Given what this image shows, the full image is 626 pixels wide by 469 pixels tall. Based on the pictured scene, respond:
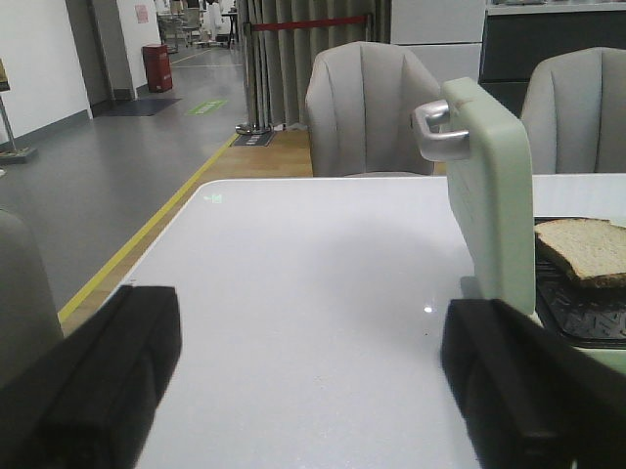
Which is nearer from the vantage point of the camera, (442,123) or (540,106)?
(442,123)

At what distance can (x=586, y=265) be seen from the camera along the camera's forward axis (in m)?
0.476

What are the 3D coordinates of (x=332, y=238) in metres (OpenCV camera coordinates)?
(0.027, 0.039, 0.715)

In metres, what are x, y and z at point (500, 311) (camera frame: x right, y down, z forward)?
(0.039, 0.020, 0.100)

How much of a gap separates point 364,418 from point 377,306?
16.1cm

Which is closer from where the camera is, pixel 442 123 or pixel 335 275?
pixel 442 123

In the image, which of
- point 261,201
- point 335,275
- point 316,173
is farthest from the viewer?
point 316,173

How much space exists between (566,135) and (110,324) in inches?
56.53

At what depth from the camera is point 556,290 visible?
46.9 cm

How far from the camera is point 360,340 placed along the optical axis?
0.505 metres

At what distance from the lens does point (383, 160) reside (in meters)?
1.806

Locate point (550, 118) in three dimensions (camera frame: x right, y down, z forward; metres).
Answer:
(0.626, -0.250, 1.281)

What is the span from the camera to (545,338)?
8.6 centimetres

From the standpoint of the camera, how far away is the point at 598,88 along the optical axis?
1.302 metres

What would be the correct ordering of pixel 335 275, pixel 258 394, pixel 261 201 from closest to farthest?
1. pixel 258 394
2. pixel 335 275
3. pixel 261 201

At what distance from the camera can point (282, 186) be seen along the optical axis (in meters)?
0.919

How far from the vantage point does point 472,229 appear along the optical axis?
0.426m

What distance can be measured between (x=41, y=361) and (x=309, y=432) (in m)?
0.362

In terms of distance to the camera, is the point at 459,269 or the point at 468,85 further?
the point at 459,269

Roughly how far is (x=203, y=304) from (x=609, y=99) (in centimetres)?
124.2

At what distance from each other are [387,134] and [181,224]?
1138 millimetres

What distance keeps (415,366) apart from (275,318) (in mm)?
166

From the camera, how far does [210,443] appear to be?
0.398 m
